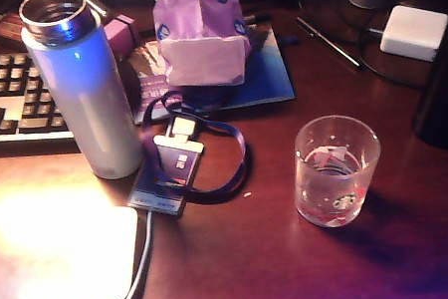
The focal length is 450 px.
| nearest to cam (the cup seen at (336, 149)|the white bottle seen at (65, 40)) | white bottle |
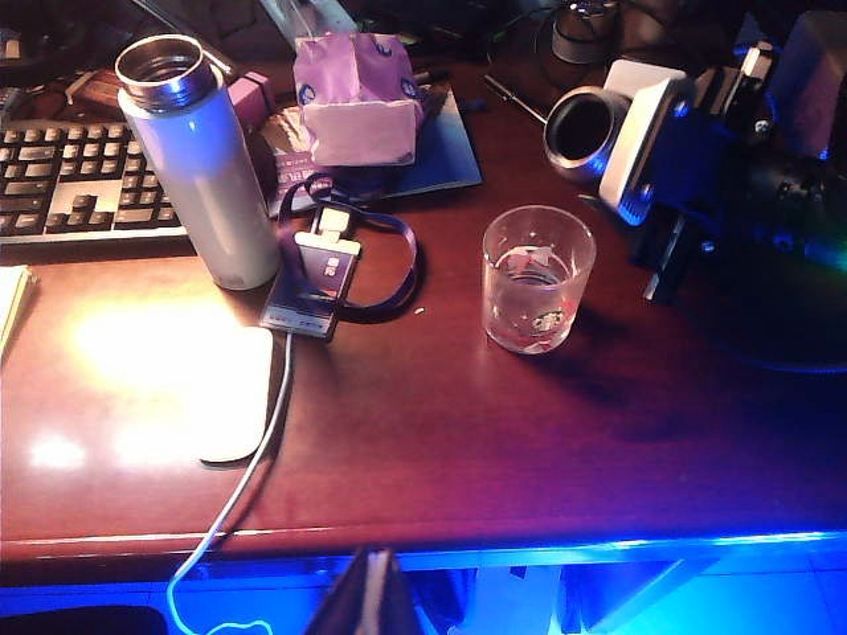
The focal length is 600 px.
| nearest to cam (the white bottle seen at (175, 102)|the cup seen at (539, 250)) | white bottle |
